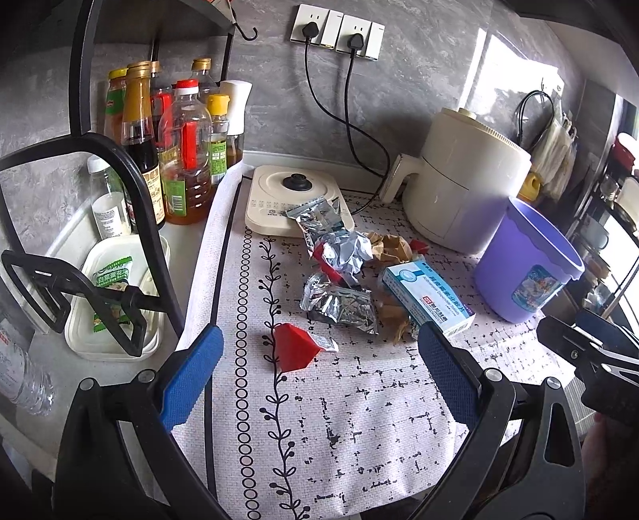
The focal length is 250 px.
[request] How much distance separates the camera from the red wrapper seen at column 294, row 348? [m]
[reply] It's about 0.214 m away.
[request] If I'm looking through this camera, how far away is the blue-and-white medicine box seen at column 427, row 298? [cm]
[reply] About 24.1 cm from the camera.
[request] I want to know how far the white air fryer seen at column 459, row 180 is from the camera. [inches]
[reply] Maybe 14.1 in.
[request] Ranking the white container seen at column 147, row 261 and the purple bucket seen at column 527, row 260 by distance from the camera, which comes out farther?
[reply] The purple bucket is the more distant one.
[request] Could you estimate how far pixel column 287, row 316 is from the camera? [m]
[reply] Roughly 0.268 m.
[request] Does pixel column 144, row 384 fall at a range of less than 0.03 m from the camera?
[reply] No
